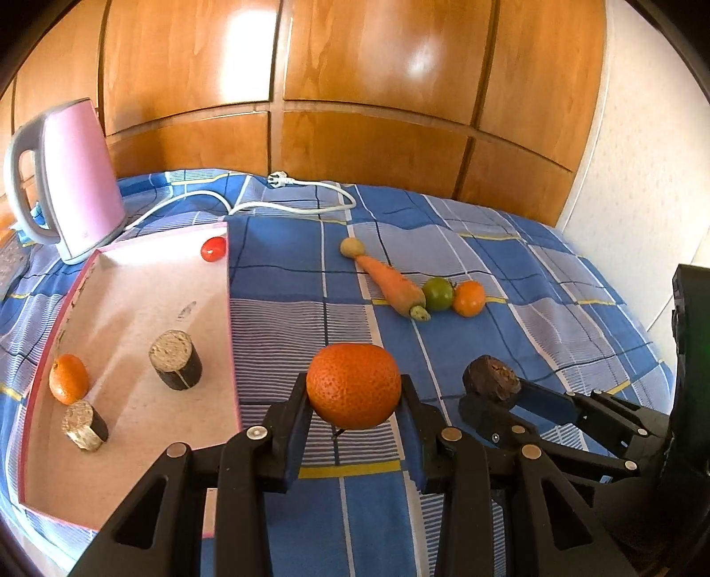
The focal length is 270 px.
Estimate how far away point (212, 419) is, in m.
0.15
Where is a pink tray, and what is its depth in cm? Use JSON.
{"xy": [136, 289], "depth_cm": 21.8}
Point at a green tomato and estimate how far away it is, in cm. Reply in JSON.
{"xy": [437, 289], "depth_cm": 24.3}
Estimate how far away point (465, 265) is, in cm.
31.8
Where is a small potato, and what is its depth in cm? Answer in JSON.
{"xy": [351, 247], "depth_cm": 29.5}
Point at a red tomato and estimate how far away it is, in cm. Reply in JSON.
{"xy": [213, 249], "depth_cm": 25.2}
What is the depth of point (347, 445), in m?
0.15
